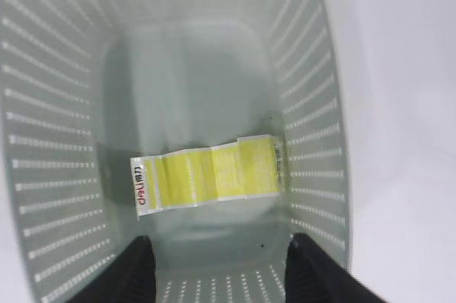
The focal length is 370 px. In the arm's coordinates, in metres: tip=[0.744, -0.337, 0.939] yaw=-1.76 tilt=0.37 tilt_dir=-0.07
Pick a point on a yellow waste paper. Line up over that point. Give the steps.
Yellow waste paper: pixel (209, 179)
Going straight down, the gripper lands at: (223, 193)
Gap right in the image ≈ -0.010 m
Gap up in the image ≈ 0.009 m
Image right, in the arm's axes = (cos(yaw), sin(yaw)) = (cos(-1.76), sin(-1.76)) = (-0.188, -0.982)
Image up, in the arm's axes = (-sin(yaw), cos(yaw)) = (0.982, -0.188)
Move = gap right · image right + gap up · image up = -0.010 · (-0.188, -0.982) + 0.009 · (0.982, -0.188) = (0.011, 0.008) m
New position = tip + move = (0.744, -0.337) + (0.011, 0.008) = (0.755, -0.329) m
Distance to move = √(0.011² + 0.008²) = 0.014 m
Lined up before moving (within 0.02 m)? 0.014 < 0.02, so yes
